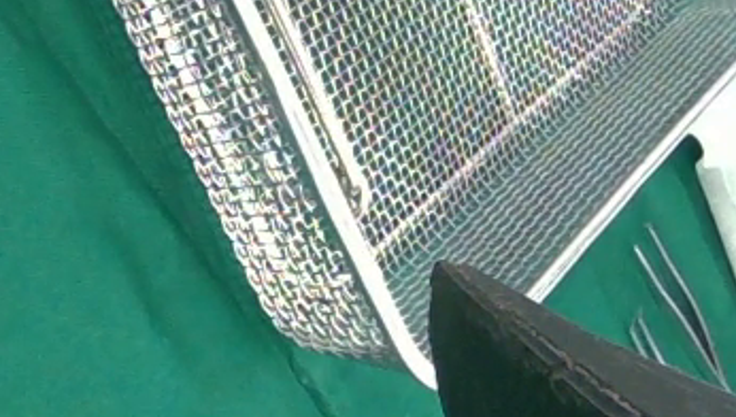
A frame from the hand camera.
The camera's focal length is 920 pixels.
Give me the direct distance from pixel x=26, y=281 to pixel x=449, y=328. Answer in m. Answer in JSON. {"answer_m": 0.161}
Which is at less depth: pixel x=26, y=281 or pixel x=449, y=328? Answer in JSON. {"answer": "pixel x=449, y=328"}
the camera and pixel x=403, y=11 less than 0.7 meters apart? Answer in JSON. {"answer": true}
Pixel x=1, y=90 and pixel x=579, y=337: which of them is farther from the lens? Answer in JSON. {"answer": "pixel x=1, y=90"}
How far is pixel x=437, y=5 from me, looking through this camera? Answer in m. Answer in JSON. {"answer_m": 0.397}
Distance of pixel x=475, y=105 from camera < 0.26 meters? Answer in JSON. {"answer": false}
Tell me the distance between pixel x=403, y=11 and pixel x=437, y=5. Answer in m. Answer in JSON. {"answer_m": 0.023}
